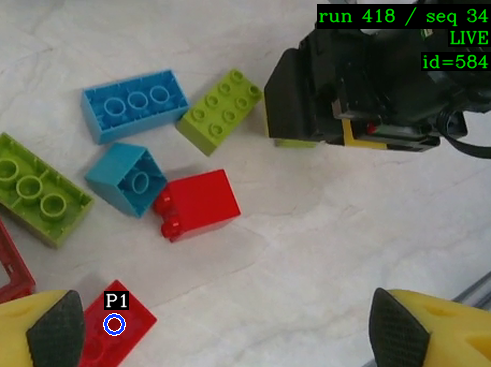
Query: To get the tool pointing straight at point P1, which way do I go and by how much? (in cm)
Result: Jog 5.7 cm left and 10.2 cm down.
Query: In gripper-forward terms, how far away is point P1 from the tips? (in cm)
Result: 8.8 cm or so.
